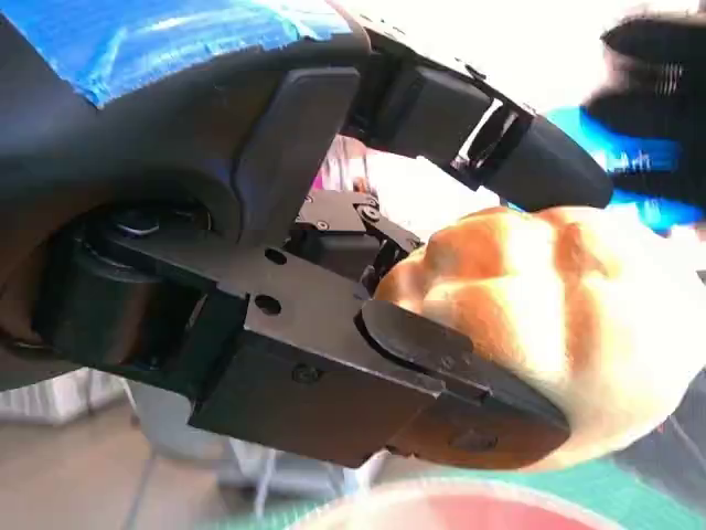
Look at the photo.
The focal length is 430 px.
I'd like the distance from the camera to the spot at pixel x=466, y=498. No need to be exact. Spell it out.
twenty-two centimetres
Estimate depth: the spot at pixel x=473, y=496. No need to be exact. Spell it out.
twenty-two centimetres
